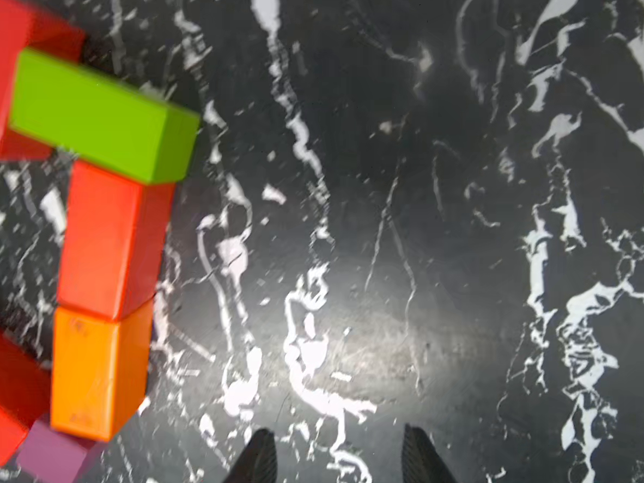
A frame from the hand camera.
### Length of the orange rectangular bar at (119, 211), in metres? A rough figure will do.
0.06 metres

### How much is the distance from the small purple cube at (57, 456) to the orange rectangular bar at (119, 211), in metres? A rough figure will do.
0.12 metres

### From the image, estimate how long the small orange block at (100, 355) really is. In metres, please. A rough figure will do.
0.06 metres

